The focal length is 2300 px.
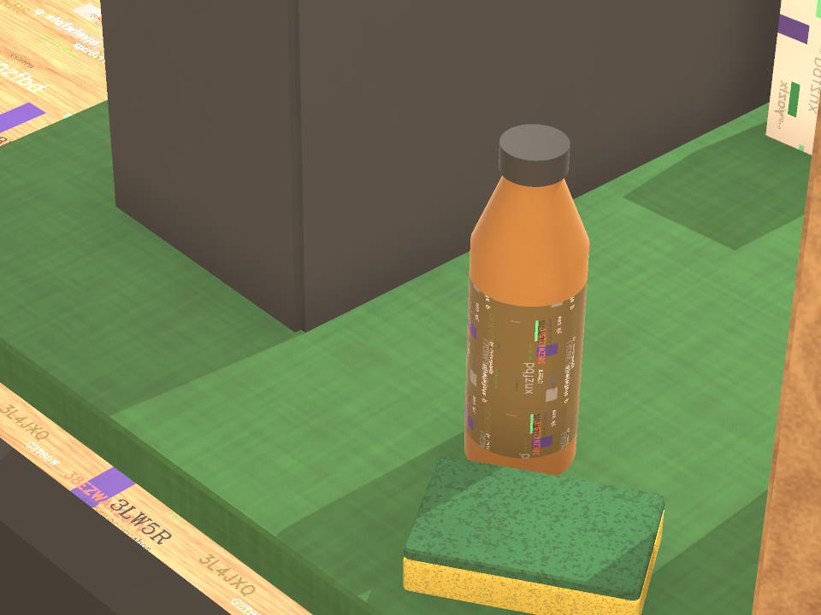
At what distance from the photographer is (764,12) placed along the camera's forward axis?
4.241 ft

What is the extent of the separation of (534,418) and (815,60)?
33.5 cm

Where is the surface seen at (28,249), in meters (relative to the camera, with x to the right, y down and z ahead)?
(-0.200, -0.030, 1.205)

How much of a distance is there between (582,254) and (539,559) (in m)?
0.13

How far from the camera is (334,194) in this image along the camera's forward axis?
1115mm

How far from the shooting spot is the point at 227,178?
1.14 meters

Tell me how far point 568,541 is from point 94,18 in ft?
6.87

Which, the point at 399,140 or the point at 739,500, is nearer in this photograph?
the point at 739,500

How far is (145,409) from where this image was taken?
3.595ft

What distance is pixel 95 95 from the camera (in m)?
2.81

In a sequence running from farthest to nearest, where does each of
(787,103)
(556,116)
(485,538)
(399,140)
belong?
(787,103) > (556,116) > (399,140) > (485,538)

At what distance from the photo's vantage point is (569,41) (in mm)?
1185

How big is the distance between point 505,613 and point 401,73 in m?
0.28

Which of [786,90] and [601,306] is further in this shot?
[786,90]

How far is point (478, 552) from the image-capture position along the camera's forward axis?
0.98m

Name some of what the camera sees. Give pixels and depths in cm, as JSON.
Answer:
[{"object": "sponge", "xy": [533, 541], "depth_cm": 98.4}]

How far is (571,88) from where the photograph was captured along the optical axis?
1.21 metres

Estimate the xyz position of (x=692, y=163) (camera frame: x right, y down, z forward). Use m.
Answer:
(0.157, -0.080, 1.281)
